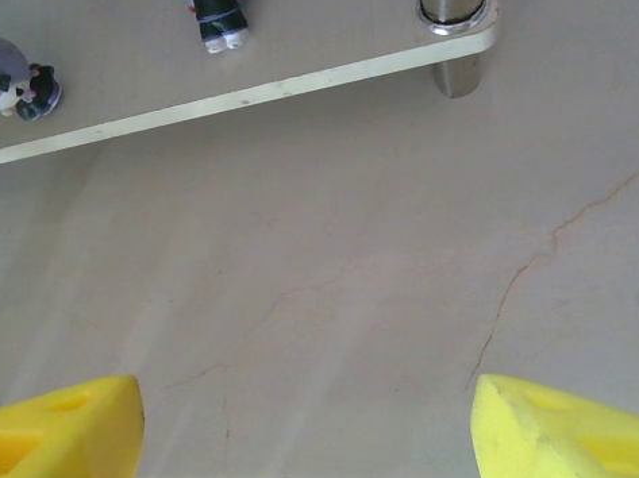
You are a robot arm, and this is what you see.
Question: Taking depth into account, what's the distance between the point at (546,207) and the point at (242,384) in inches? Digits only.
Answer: 7.0

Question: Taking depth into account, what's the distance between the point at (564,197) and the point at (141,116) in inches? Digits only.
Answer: 8.4

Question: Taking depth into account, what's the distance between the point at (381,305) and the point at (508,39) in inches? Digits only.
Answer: 6.3

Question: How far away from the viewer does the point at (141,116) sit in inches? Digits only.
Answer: 10.5

